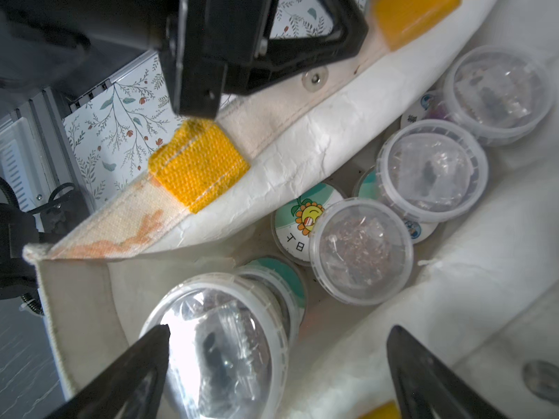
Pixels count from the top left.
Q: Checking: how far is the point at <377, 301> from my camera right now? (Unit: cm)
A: 15.4 cm.
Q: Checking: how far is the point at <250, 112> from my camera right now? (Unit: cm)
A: 12.2 cm.
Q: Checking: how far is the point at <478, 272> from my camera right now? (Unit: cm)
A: 12.4 cm.
